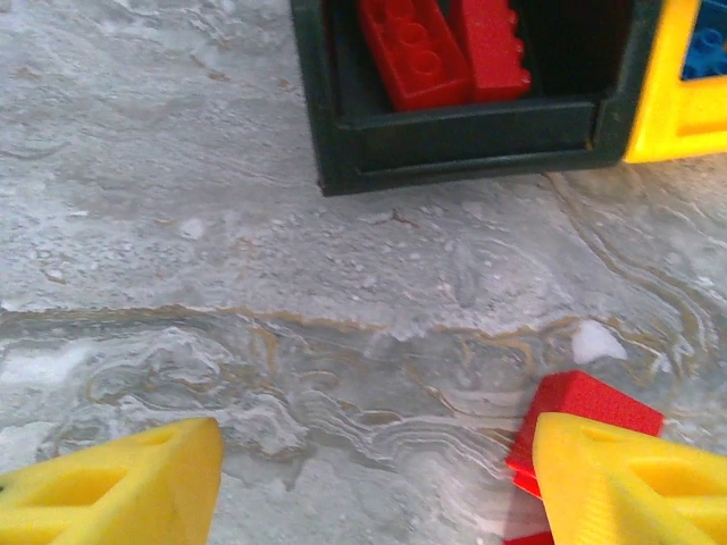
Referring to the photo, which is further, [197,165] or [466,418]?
[197,165]

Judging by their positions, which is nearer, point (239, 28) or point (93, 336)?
point (93, 336)

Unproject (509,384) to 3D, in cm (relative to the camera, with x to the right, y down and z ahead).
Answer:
(5.6, 4.5, 17.9)

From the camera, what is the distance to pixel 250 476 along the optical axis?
6.68 inches

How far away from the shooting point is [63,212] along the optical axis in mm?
202

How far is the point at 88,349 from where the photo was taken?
18.4 centimetres

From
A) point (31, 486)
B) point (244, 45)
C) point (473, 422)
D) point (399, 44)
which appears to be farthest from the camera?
point (244, 45)

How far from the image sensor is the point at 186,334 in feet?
0.61

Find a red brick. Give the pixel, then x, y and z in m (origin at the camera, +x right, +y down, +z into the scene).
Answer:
[585,403], at (0.072, 0.043, 0.146)

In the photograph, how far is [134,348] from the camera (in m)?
0.18

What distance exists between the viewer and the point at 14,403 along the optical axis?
0.18m

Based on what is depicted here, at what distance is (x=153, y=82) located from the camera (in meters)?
0.22

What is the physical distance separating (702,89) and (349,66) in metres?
0.15

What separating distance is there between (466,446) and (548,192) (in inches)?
4.60

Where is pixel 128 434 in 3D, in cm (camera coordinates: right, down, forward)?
(-9.6, 6.5, 17.7)

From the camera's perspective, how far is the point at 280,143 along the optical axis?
8.30 inches

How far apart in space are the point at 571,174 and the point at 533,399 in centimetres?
10.4

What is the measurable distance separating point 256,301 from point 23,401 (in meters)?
0.10
